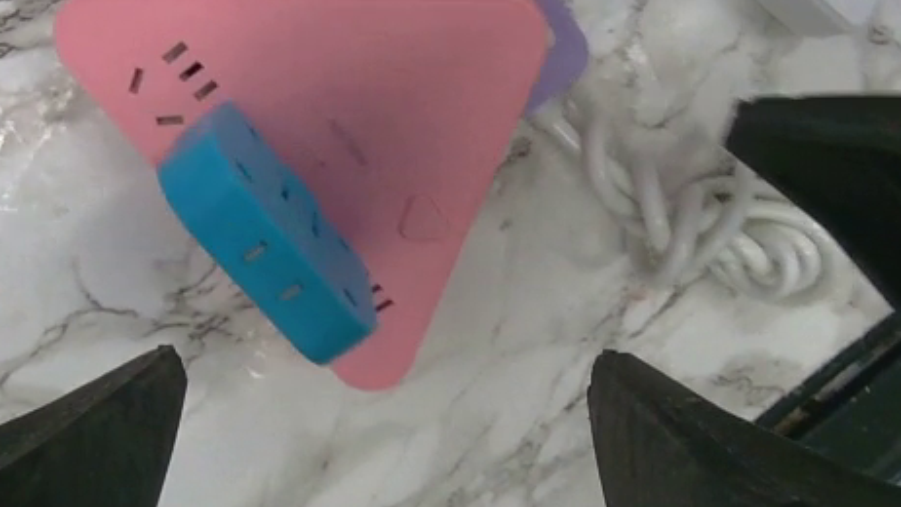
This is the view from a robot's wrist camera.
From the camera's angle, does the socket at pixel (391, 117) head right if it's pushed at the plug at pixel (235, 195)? no
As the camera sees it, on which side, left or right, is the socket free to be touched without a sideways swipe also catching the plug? right
